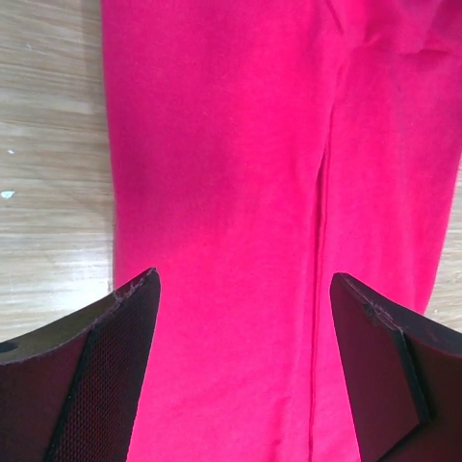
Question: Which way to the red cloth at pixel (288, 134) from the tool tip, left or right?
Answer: right

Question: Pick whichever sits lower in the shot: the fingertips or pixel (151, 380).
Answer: pixel (151, 380)

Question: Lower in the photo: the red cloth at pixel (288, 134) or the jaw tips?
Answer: the jaw tips

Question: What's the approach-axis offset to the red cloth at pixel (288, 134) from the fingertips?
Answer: 0.086 m

